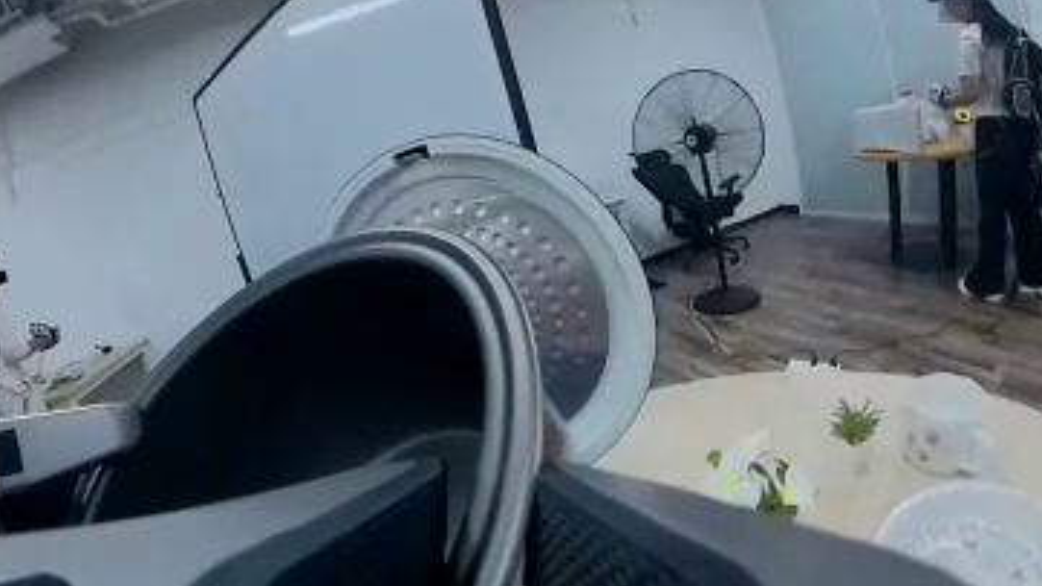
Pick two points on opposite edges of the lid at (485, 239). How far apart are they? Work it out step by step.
Real span: about 22.9 cm
Opposite edges: (390, 153), (647, 385)
Span in pixels = sqrt((647 - 390)^2 + (385 - 153)^2) = 346 px
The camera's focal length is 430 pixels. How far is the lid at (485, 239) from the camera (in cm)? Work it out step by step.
Depth = focal length * real span / span in pixels = 430 * 22.9 / 346 = 28.5 cm
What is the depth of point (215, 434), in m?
0.179
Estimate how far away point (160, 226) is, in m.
2.603
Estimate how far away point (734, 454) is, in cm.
36.1
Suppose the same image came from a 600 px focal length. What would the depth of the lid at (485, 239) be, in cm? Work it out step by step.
Depth = focal length * real span / span in pixels = 600 * 22.9 / 346 = 39.7 cm
